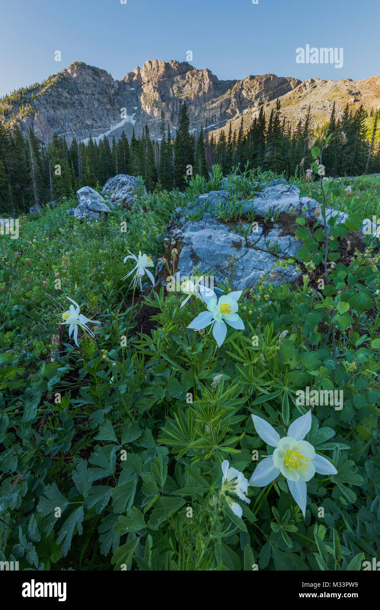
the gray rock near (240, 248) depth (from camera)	2.5 meters.
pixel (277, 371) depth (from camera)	1.1 meters.
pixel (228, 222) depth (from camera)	2.7 meters.
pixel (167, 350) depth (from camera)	1.3 meters.
